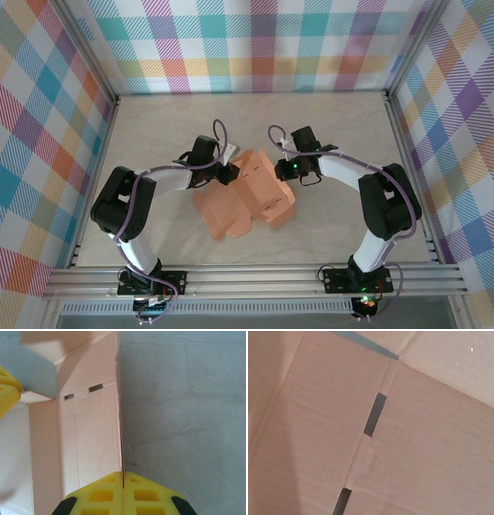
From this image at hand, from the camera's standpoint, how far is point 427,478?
0.500 ft

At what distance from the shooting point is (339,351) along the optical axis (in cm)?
14.5

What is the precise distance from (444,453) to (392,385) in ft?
0.134

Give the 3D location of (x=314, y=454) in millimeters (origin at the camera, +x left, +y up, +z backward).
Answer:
(24, -14, -134)

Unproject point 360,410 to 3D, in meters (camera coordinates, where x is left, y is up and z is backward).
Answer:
(0.005, 0.006, -0.144)

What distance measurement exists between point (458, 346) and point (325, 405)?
6.3cm

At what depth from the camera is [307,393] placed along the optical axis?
13.7 cm

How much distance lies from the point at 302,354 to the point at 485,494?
4.35 inches

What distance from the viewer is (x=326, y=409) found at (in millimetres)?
139

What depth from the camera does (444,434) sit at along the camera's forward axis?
0.157 meters

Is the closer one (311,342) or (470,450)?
(311,342)

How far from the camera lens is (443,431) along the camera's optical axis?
0.157 metres

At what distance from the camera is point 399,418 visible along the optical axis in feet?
0.493

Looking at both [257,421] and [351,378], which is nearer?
[257,421]

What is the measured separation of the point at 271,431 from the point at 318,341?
4.5cm

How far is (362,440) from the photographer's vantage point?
0.142 m

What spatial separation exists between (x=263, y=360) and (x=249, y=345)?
0.042ft

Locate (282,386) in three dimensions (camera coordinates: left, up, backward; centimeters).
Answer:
(3.8, 1.6, -13.3)

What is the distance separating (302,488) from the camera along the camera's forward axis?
13.1 centimetres
